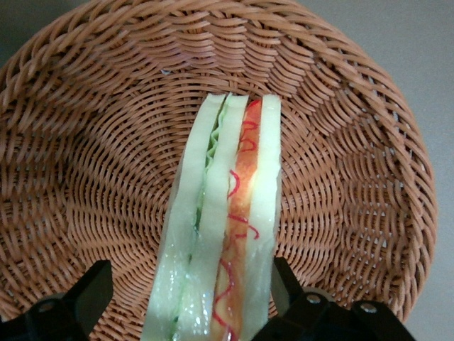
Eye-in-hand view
- the basket @ column 92, row 141 horizontal side vs hand: left
- gap fingertips the sandwich @ column 228, row 185 (cm): 5.5
- the basket @ column 92, row 141 approach depth from the jaw tips (cm): 5.4
